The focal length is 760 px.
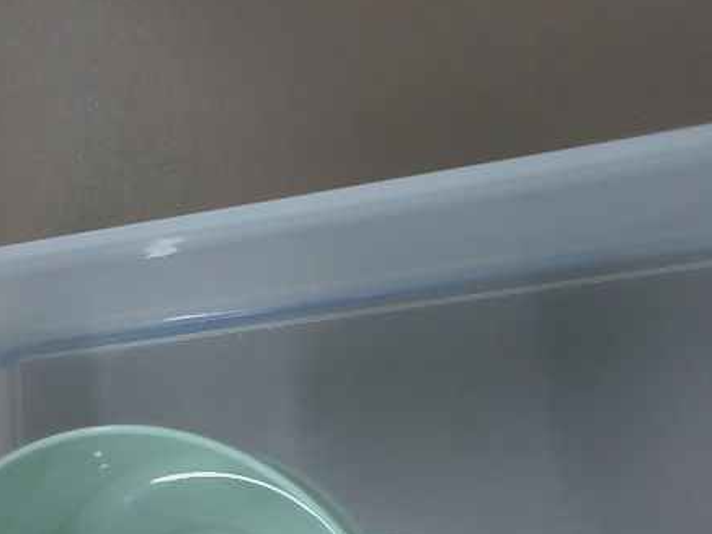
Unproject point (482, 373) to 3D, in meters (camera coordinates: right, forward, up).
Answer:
(0.045, 0.266, -0.037)

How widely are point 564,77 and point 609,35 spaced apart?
2.2cm

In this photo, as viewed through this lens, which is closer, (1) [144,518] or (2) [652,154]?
(2) [652,154]

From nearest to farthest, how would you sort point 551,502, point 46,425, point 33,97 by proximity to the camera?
point 551,502 → point 46,425 → point 33,97

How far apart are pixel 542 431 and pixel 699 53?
5.66 inches

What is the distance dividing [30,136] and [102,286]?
12.0 centimetres

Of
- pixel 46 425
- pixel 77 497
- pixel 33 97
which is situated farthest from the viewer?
pixel 33 97

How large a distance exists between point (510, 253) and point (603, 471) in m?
0.080

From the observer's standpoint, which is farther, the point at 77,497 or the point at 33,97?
the point at 33,97

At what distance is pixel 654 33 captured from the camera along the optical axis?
27.5cm

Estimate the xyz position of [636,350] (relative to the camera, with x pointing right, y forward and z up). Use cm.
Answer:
(9.5, 25.7, -2.8)

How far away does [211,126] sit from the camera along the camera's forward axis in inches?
12.02

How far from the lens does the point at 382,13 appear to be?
298 millimetres

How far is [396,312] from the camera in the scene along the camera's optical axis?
276 mm

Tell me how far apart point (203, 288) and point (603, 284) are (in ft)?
0.449

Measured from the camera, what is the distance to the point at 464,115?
285 mm

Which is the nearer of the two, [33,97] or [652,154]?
[652,154]

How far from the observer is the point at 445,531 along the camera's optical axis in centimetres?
25.8

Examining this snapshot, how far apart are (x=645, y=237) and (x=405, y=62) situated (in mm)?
110

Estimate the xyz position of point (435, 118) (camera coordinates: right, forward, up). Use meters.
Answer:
(0.030, 0.287, 0.055)

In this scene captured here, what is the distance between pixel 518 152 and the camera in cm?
27.8

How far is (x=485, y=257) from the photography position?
10.07 inches

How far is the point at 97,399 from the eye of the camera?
0.297 metres
